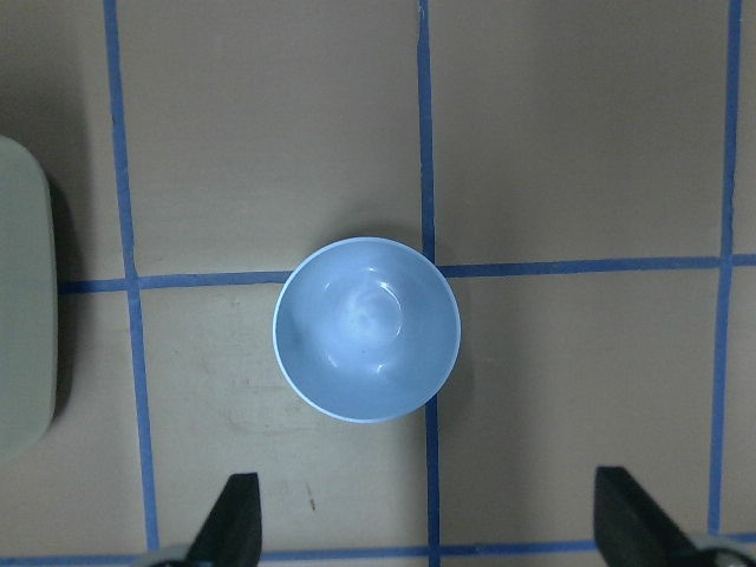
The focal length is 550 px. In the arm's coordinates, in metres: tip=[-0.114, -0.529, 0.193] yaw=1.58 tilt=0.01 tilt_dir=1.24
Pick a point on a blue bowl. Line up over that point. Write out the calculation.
Blue bowl: at (366, 319)
Going straight down, the gripper lands at: (394, 314)
Offset right in the image ≈ -0.023 m
Offset up in the image ≈ -0.004 m
Image right, in the arm's axes = (cos(yaw), sin(yaw)) = (cos(1.58), sin(1.58)) = (-0.009, 1.000)
Image up, in the arm's axes = (-sin(yaw), cos(yaw)) = (-1.000, -0.009)
Move = offset right · image right + offset up · image up = -0.023 · (-0.009, 1.000) + (-0.004) · (-1.000, -0.009) = (0.004, -0.023) m
New position = tip + move = (-0.114, -0.529) + (0.004, -0.023) = (-0.110, -0.552) m
Distance to move = √(0.004² + (-0.023)²) = 0.023 m
Lined up to begin with (within 0.02 m)? 0.023 ≥ 0.02, so no
